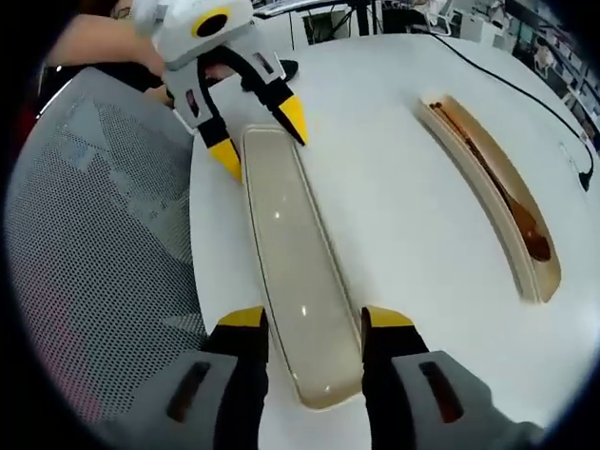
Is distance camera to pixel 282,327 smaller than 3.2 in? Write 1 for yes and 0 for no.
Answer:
0
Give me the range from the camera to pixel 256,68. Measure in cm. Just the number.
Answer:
13.4
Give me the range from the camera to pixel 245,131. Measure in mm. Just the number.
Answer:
186
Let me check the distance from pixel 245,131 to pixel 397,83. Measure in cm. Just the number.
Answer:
21.3
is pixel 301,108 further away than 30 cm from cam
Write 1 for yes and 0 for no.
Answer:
0
